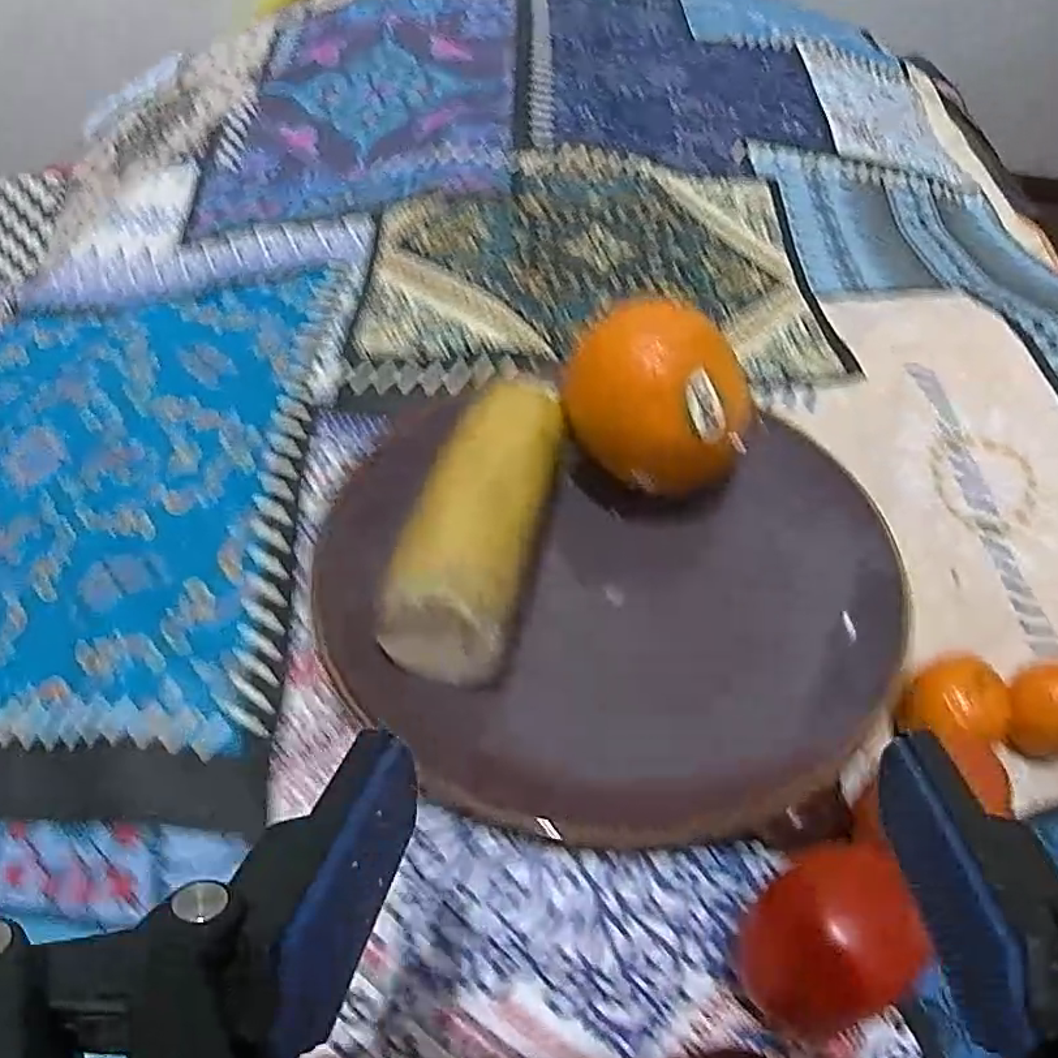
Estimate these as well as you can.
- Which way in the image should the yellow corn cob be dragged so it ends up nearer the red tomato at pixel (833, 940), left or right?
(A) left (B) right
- B
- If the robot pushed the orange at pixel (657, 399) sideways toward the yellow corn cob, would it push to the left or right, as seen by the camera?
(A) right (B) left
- B
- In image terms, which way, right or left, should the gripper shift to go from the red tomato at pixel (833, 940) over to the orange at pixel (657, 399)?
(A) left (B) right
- A
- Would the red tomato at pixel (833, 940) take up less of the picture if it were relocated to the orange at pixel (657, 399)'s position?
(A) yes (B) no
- A
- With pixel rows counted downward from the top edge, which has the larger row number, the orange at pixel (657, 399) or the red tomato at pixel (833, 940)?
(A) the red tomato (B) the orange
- A
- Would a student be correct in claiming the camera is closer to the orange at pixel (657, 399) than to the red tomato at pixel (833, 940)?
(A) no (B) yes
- A
